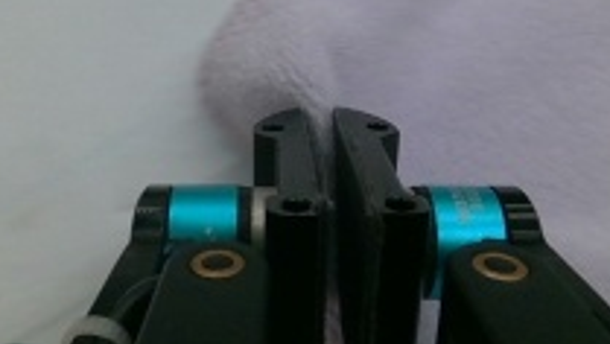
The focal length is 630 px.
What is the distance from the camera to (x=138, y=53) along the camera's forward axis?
0.131 meters

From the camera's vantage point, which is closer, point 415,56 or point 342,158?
point 342,158

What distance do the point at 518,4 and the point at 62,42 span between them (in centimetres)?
9.5

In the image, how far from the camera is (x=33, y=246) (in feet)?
0.366

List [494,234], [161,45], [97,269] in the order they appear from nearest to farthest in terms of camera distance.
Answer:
[494,234] < [97,269] < [161,45]

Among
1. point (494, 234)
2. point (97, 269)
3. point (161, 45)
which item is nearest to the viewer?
point (494, 234)

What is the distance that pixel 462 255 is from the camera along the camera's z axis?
7.5cm

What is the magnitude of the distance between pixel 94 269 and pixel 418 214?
6.2cm

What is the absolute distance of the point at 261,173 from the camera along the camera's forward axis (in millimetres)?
95

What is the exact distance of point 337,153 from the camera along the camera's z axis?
0.097 metres

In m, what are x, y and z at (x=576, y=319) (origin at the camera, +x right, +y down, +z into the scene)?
(0.026, 0.014, 0.065)

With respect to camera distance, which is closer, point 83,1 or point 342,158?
point 342,158

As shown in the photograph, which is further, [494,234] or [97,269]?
[97,269]

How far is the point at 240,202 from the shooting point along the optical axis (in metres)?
0.083

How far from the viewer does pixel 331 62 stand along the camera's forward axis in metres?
0.115

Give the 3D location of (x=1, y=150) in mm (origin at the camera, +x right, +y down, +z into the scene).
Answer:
(-60, -4, 120)

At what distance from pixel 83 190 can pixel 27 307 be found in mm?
23

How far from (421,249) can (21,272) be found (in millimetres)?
72

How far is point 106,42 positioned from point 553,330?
0.345ft

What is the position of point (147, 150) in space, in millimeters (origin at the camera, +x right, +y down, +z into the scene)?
(-31, -4, 120)

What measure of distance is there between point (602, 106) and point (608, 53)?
2.4cm

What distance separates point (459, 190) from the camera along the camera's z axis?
8.5 cm

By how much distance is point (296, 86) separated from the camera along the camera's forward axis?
4.26 inches
